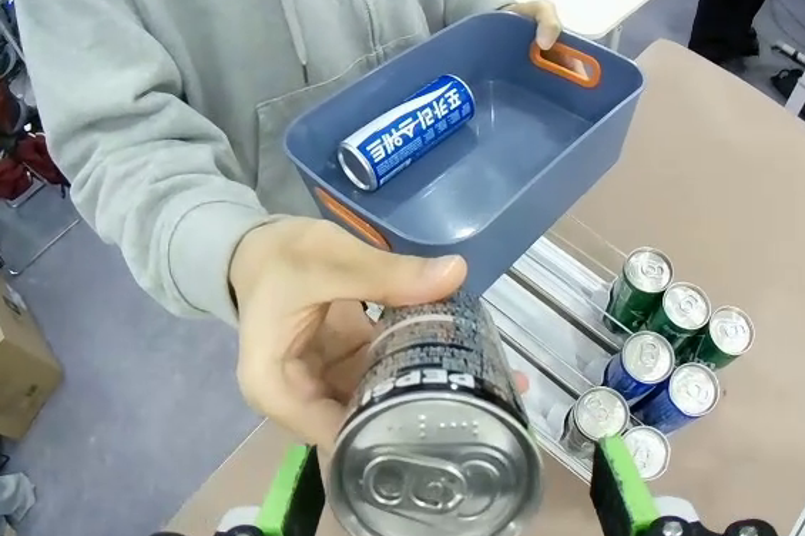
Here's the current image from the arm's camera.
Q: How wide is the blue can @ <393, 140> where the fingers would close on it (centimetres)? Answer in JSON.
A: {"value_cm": 5.1}
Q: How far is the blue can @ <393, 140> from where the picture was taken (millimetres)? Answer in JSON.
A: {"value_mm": 424}
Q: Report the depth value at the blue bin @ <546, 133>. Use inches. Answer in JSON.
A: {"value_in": 19.1}
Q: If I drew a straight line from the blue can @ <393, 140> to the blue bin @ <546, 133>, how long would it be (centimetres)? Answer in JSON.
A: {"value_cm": 15.6}
